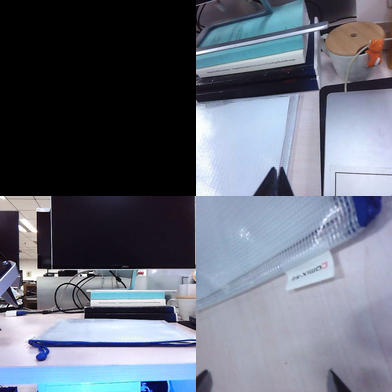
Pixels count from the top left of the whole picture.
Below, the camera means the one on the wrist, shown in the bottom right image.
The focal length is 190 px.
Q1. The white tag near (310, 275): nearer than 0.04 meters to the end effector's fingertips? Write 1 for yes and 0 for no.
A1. 0

